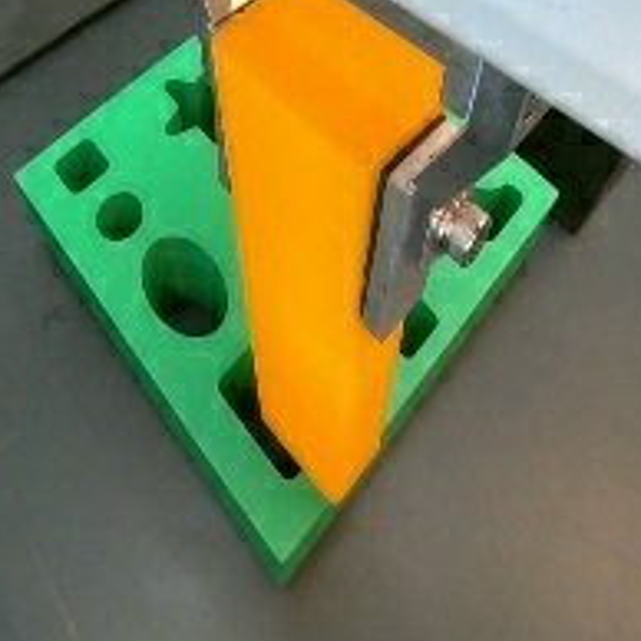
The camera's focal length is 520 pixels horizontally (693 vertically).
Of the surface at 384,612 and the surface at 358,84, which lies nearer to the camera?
The surface at 358,84
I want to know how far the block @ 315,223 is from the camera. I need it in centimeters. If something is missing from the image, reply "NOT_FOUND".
12.7 centimeters
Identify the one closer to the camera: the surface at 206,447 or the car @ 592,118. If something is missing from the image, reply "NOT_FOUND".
NOT_FOUND
